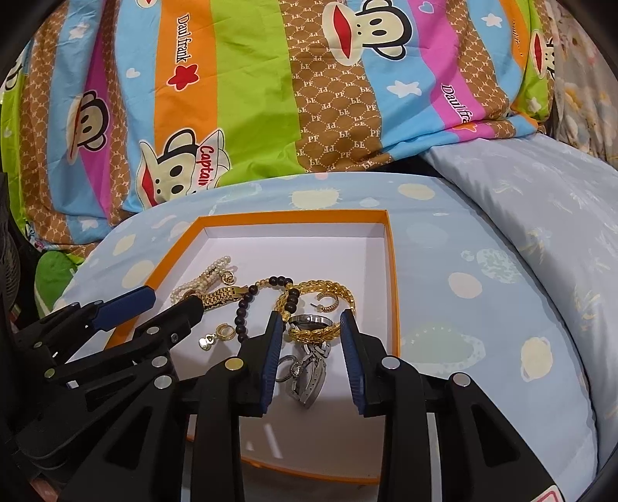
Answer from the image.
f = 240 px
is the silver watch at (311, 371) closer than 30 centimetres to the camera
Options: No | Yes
Yes
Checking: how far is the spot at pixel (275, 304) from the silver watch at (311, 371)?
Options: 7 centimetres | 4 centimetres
7 centimetres
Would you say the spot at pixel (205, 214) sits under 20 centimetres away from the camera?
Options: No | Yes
No
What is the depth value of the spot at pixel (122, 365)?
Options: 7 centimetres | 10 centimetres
7 centimetres
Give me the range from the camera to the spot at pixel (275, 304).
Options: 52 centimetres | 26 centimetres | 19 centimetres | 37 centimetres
19 centimetres
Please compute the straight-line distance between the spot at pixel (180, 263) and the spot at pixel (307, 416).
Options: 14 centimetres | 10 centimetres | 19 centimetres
19 centimetres
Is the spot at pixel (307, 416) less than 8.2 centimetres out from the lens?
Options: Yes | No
No
